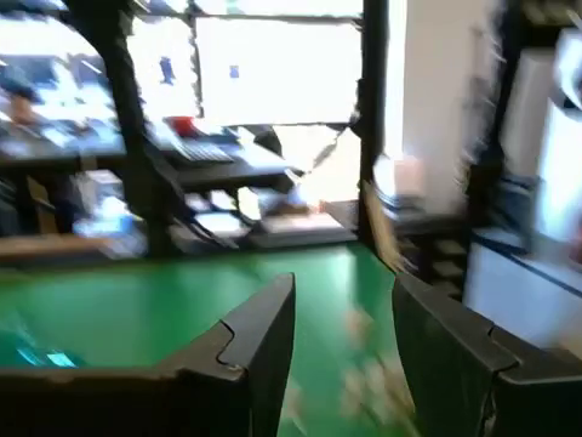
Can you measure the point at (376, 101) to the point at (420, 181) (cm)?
297.4
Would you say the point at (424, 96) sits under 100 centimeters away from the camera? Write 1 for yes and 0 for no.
0
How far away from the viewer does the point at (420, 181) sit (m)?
3.445
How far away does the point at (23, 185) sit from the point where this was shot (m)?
0.934
